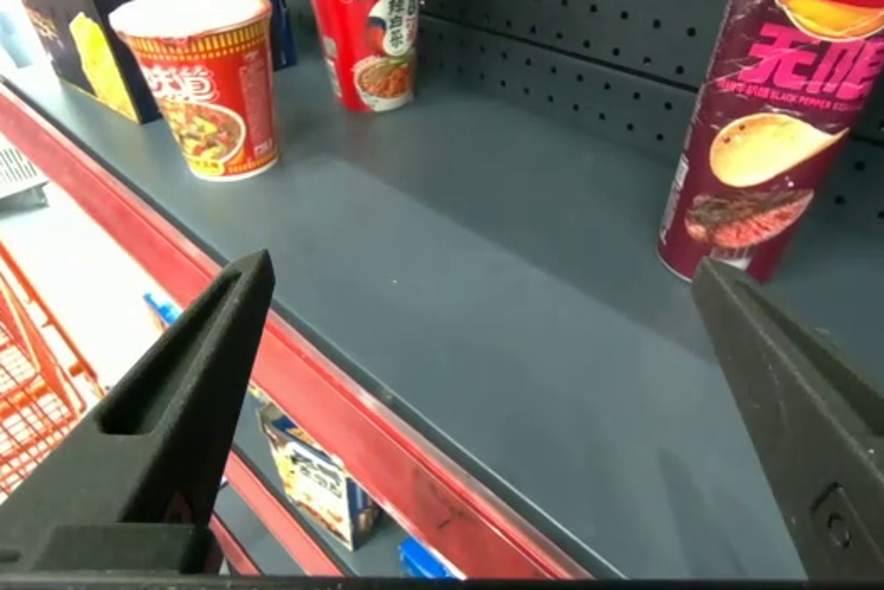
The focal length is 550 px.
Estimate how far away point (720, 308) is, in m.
0.112
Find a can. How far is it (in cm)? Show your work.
Location: (367, 12)
Opposite edges: (323, 48), (414, 48)
Size in the image = 414 - 323 = 91 px
Physical size ≈ 7.2 cm
Depth = focal length · physical size / size in the image = 550 · 7.2 / 91 = 43.5 cm
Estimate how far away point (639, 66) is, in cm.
39.5
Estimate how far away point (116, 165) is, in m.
0.400
